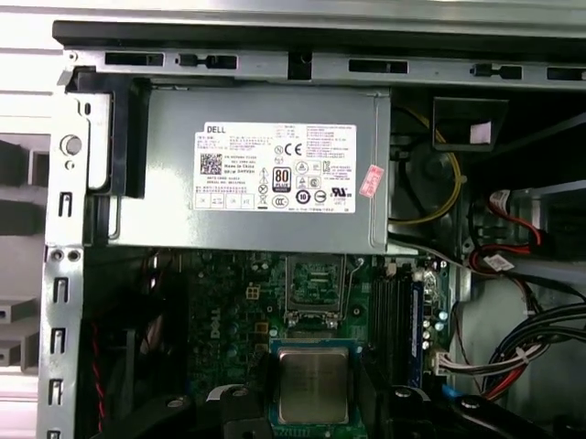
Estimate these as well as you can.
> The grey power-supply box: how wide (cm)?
7.9
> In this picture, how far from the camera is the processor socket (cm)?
31.4
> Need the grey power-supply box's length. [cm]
11.6
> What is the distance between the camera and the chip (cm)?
15.2
